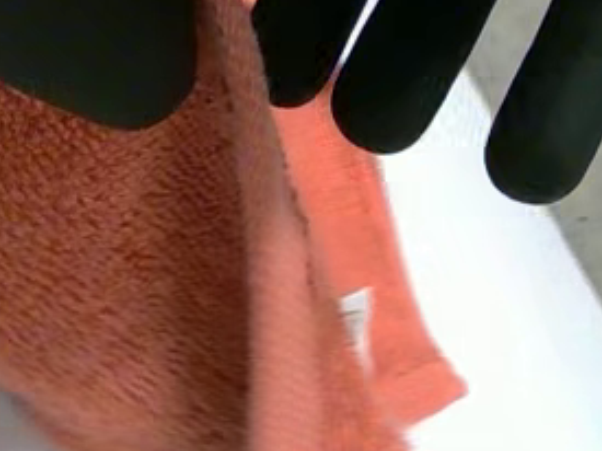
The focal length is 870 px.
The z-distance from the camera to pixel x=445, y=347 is 36.4 cm.
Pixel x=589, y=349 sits 53.1 cm from the camera.
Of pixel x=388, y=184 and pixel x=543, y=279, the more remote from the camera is pixel x=543, y=279.
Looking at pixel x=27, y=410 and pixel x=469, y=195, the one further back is pixel x=469, y=195.
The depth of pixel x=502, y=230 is 49.7 cm.
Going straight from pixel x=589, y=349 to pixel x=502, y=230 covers 9.9 cm.
